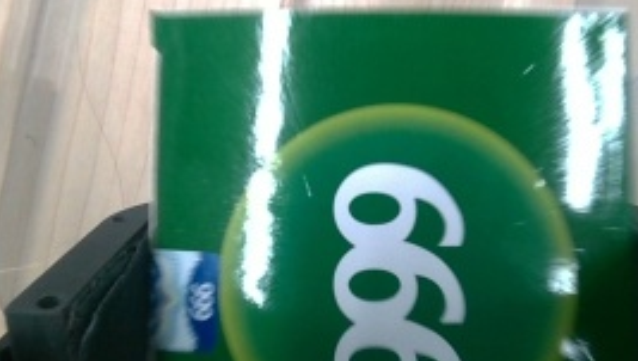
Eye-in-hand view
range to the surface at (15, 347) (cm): 6.3
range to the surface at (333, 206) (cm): 7.1
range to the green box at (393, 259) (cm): 7.1
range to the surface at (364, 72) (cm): 7.1
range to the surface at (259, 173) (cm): 7.2
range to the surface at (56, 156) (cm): 17.5
